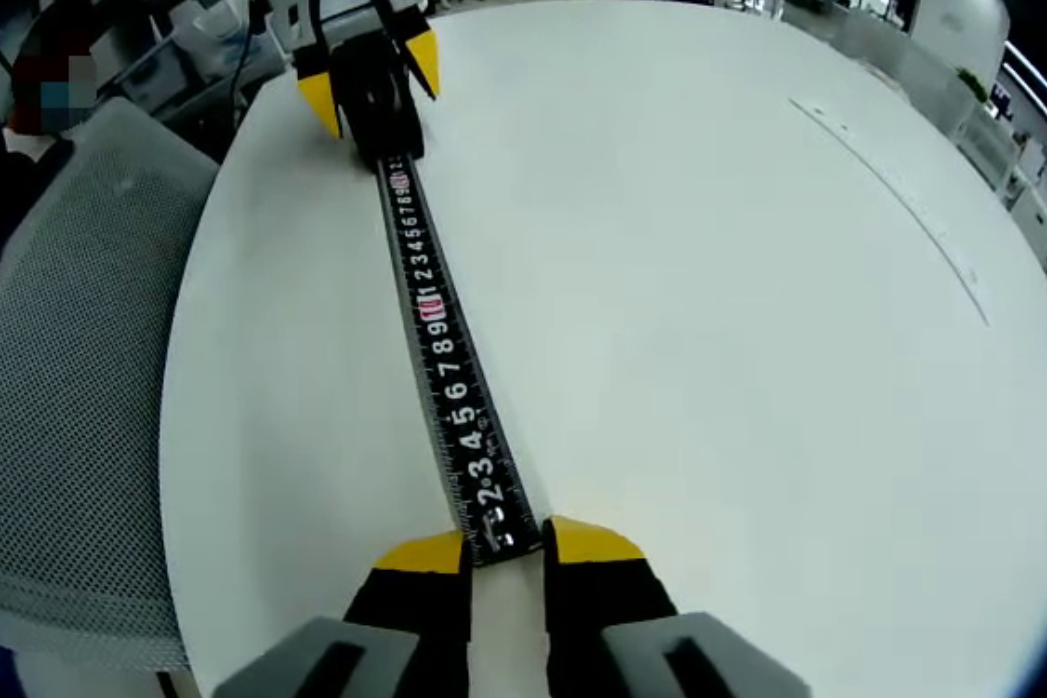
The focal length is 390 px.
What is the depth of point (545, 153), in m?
0.228
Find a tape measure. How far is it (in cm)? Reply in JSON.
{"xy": [491, 509], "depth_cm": 12.0}
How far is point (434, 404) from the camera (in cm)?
14.1
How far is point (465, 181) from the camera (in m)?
0.219
